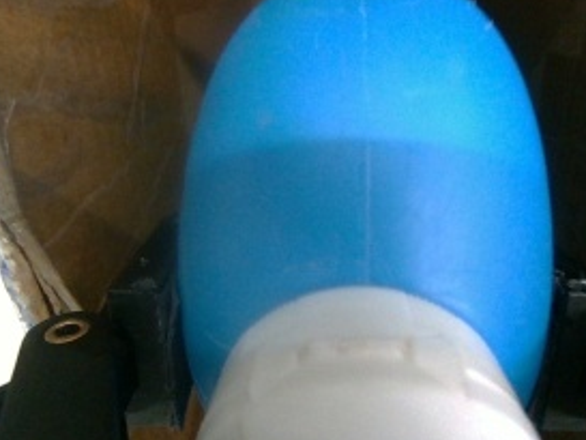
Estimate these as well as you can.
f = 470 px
From the viewpoint of this photo, point (140, 59) is 9.9 centimeters away.
Measured from the camera, point (61, 166) is 7.4 centimeters away.
Between point (529, 56) and point (108, 185), the greater distance from the camera belongs to point (529, 56).
Of point (142, 194) and point (554, 155), the shallower in depth is point (142, 194).
Between point (554, 155) and point (61, 166), the distance is 10.3 centimeters.
Along the camera's viewing axis, point (415, 250) is 6.6 centimeters out.
The distance of point (415, 250) from point (108, 185) is about 5.8 centimeters.
The real-world distance between point (140, 59) and point (142, 194) is approximately 3.4 centimeters.
